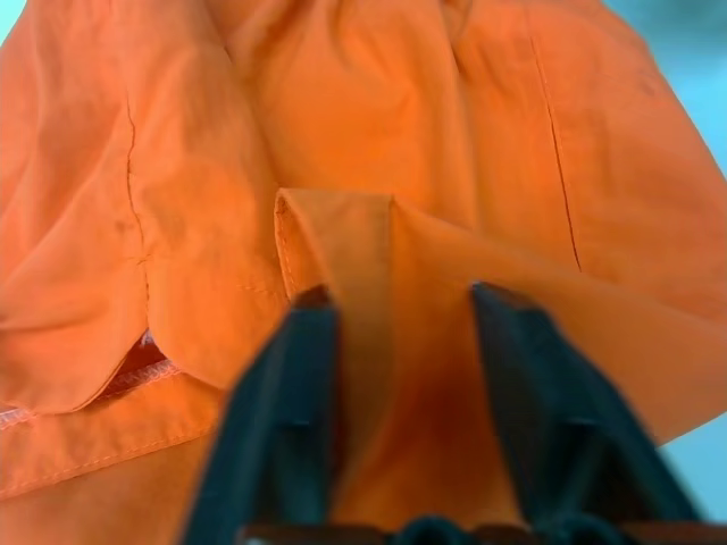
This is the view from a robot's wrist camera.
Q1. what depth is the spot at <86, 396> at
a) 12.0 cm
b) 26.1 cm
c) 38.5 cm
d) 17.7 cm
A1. a

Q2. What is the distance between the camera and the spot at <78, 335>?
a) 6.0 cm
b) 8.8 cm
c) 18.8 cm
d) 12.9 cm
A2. d

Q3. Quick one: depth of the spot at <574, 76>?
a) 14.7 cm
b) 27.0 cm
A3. a

